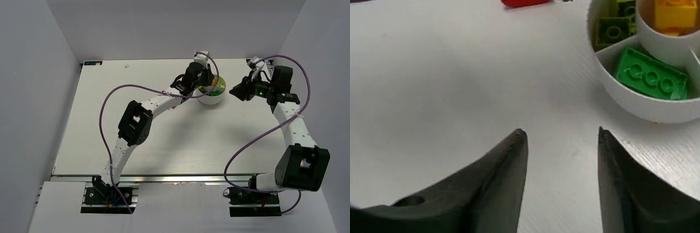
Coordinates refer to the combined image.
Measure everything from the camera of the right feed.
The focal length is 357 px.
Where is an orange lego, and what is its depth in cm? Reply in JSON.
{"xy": [677, 3], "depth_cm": 28.4}
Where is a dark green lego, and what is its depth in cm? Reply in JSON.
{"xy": [652, 75], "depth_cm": 31.3}
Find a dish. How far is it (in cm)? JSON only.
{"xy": [667, 113], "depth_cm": 30.6}
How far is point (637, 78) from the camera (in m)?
0.304
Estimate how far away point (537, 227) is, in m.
0.352
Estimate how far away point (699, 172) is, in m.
0.347
